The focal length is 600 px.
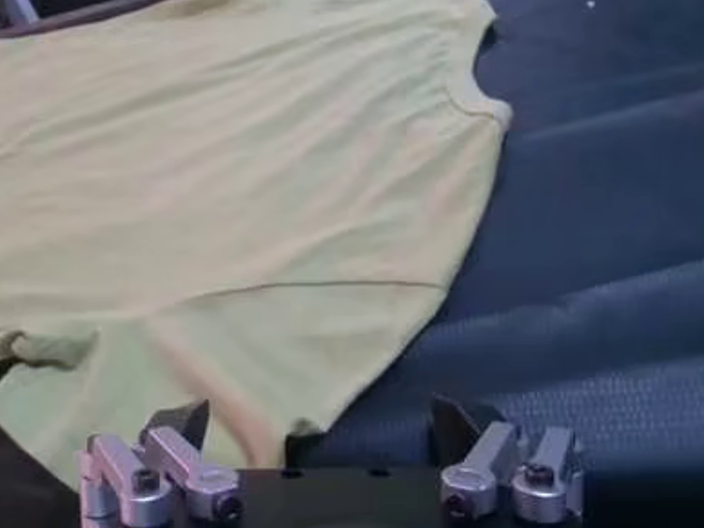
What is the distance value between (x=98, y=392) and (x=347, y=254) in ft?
0.472

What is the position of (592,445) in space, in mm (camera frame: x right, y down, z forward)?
(88, 67, 228)

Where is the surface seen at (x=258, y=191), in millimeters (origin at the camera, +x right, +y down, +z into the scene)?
(-59, -45, 370)

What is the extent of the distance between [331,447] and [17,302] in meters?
0.224

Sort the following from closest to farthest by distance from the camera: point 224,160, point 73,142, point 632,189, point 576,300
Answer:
1. point 576,300
2. point 632,189
3. point 224,160
4. point 73,142

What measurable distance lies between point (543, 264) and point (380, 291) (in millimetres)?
77

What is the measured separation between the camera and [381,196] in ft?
1.124

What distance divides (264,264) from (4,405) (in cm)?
15.4

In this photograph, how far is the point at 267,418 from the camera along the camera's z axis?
256 mm

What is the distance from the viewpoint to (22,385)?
300 millimetres

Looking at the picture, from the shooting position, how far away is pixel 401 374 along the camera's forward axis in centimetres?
26.4

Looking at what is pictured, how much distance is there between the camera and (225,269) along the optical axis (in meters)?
0.327

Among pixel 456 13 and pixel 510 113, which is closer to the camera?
pixel 510 113

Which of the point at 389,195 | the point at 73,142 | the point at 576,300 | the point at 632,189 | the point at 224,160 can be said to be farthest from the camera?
the point at 73,142

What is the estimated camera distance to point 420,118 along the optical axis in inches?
15.24

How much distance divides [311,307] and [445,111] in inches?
6.63

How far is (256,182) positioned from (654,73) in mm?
245

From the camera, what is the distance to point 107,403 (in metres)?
0.281

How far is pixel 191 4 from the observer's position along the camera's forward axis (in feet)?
1.956

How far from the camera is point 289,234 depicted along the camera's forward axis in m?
0.336

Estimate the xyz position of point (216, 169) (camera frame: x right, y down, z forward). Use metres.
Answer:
(-0.091, -0.063, 0.394)

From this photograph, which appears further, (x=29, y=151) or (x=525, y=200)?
(x=29, y=151)
